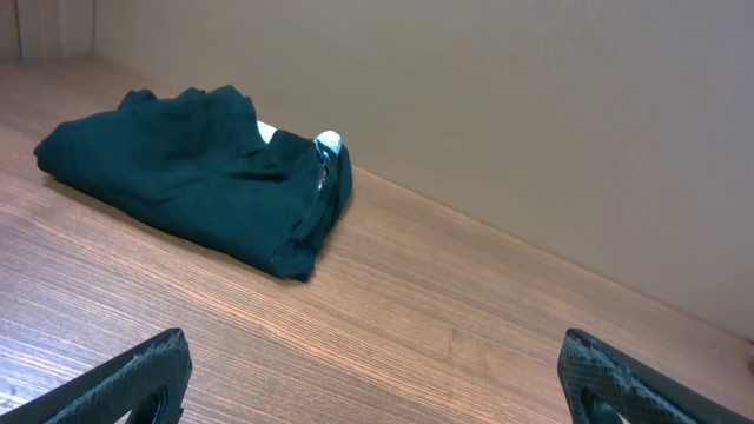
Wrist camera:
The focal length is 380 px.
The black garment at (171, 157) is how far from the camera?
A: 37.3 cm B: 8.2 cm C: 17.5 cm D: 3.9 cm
A: 37.3 cm
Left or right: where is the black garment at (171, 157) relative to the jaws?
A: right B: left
B: left
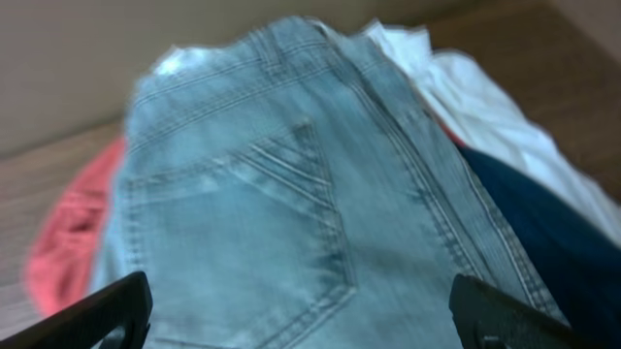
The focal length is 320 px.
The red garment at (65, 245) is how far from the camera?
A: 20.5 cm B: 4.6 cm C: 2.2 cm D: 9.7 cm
A: 20.5 cm
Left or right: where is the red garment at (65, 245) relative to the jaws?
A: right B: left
B: left
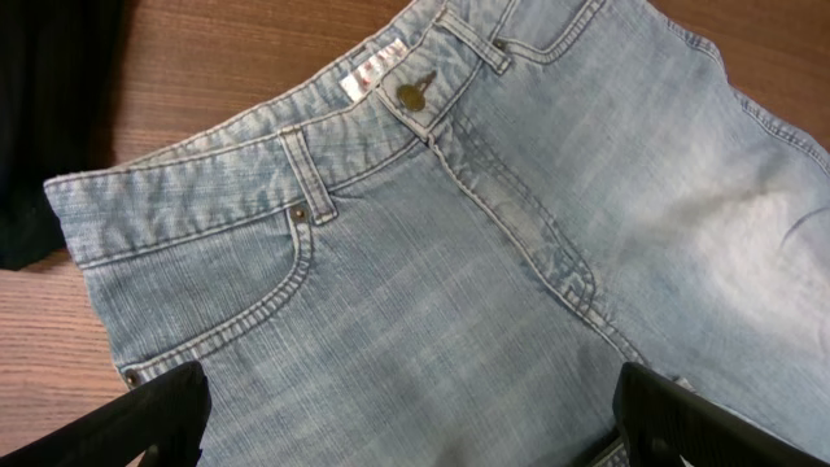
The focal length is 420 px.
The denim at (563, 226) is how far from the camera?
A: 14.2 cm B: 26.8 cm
B: 26.8 cm
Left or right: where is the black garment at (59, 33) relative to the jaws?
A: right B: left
B: left
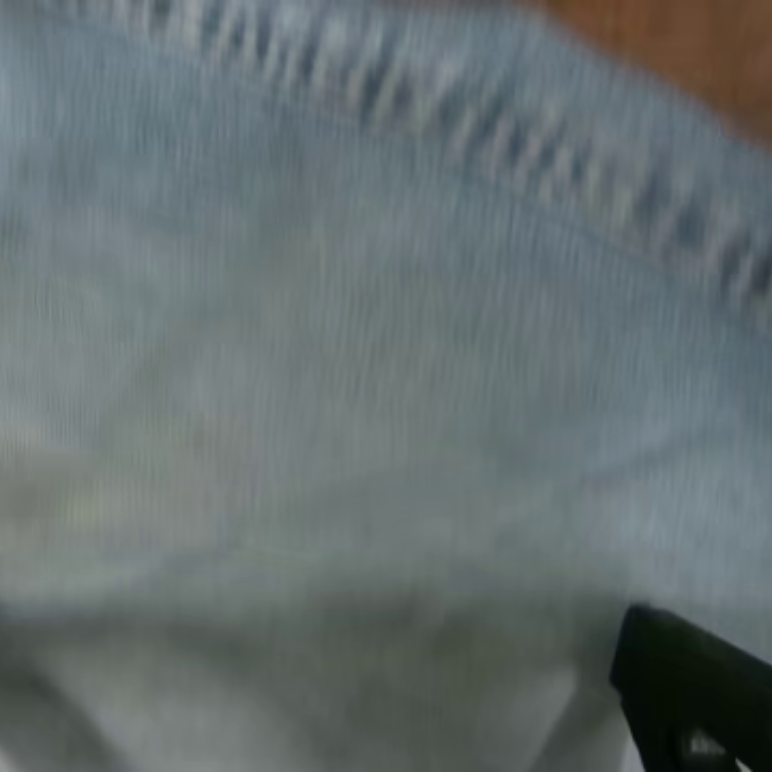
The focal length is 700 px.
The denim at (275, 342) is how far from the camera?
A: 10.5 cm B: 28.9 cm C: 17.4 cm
A: 10.5 cm
